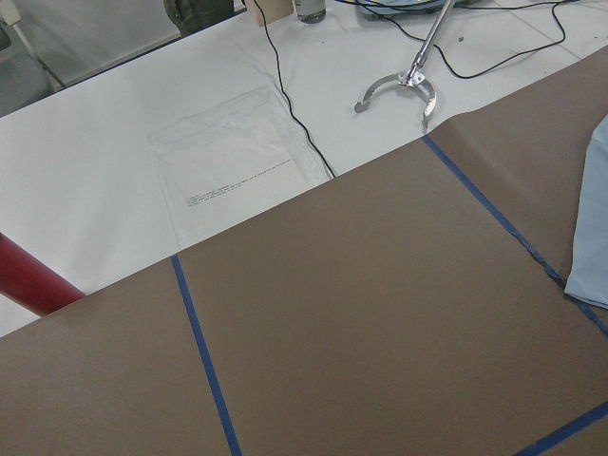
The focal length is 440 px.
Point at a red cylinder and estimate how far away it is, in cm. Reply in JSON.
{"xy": [28, 282], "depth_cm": 59.4}
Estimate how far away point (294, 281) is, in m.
0.56
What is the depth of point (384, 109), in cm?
84.6
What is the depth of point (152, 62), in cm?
106.5
